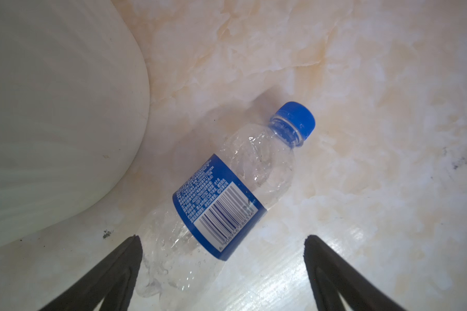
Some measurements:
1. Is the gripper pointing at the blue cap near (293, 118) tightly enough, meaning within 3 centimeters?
Nope
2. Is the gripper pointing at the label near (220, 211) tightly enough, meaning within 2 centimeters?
Yep
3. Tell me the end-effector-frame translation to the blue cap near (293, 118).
Right: 0.055 meters, up: 0.049 meters, forward: 0.062 meters
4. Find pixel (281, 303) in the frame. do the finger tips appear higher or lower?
Higher
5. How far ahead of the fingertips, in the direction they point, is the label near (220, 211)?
Roughly 0.017 meters
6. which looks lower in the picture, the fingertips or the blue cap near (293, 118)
The fingertips
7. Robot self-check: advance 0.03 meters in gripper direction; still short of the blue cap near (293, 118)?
Yep
